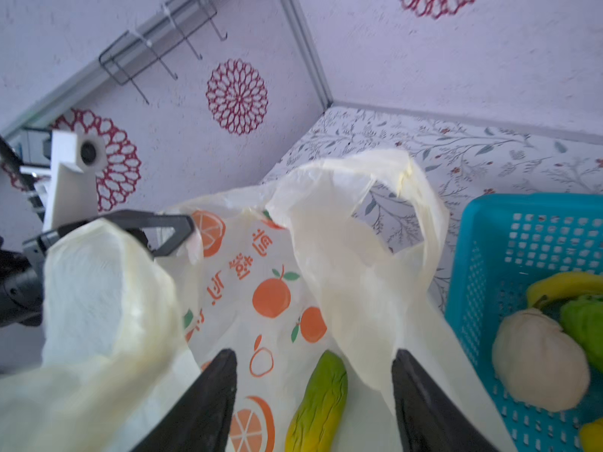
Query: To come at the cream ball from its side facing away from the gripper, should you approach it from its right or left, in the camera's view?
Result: right
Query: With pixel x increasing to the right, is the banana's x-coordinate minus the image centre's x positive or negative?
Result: positive
